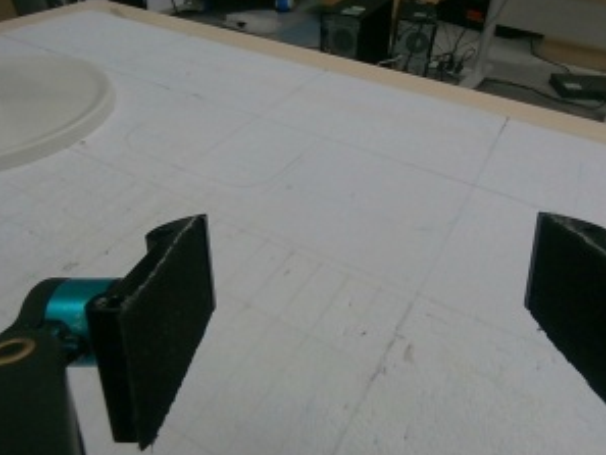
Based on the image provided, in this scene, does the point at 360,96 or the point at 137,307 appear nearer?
the point at 137,307

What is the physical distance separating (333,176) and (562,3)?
5.991 feet

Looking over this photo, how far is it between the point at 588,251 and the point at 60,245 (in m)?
0.285

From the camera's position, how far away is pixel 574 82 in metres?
1.982

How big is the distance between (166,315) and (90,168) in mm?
301

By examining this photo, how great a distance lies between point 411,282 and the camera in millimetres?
258

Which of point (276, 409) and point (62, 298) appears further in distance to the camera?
point (276, 409)

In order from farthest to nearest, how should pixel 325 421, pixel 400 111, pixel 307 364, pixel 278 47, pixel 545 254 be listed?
pixel 278 47
pixel 400 111
pixel 307 364
pixel 325 421
pixel 545 254

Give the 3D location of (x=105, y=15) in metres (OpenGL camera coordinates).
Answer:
(-0.276, 0.297, -0.628)

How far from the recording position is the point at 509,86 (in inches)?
80.00

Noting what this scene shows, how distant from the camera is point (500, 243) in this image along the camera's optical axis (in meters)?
0.283

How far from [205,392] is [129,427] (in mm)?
146

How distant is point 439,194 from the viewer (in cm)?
32.2

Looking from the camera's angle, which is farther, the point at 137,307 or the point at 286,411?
the point at 286,411

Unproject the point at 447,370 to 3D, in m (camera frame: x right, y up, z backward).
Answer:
(0.072, -0.070, -0.215)

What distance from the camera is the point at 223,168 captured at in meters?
0.344

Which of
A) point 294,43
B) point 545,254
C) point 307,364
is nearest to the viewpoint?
point 545,254

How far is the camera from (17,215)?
0.301 meters

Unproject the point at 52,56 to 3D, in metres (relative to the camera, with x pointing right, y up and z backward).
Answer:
(-0.266, 0.183, -0.480)

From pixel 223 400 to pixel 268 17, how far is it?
2945 millimetres

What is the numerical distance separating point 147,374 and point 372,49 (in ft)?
6.217

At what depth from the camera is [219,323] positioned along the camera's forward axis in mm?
236

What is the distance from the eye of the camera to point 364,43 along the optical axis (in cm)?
170.8
